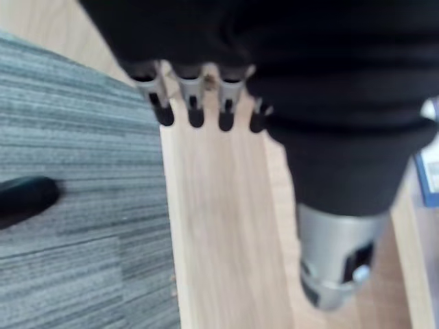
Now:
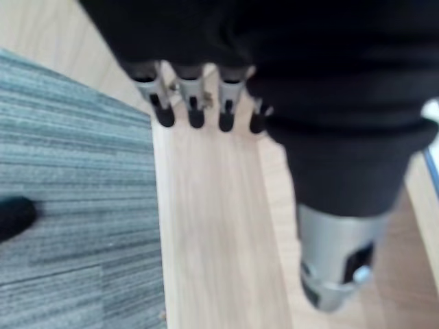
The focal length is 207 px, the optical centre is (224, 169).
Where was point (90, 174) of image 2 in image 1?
[103, 155]
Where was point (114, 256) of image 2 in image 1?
[129, 228]
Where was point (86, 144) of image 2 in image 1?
[98, 127]
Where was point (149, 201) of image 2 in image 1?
[157, 180]
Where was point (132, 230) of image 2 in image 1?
[143, 206]
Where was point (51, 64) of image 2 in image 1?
[61, 50]
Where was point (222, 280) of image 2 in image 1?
[225, 250]
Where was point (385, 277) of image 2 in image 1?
hidden
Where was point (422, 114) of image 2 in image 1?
on the gripper
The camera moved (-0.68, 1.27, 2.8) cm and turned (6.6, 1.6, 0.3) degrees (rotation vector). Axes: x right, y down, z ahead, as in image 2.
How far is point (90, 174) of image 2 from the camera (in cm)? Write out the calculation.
In image 1: (103, 155)
Lens distortion: small
With the camera's turn undone = (103, 155) rotated by (-6.6, -1.6, -0.3) degrees = (95, 179)
Disparity in x = 95 - 90 = 5 px, too small to triangulate
Estimated depth ≈ 41.1 cm
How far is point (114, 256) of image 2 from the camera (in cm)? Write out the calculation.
In image 1: (129, 228)
Lens distortion: small
With the camera's turn undone = (129, 228) rotated by (-6.6, -1.6, -0.3) degrees = (118, 256)
Disparity in x = 118 - 114 = 4 px, too small to triangulate
Estimated depth ≈ 40.4 cm
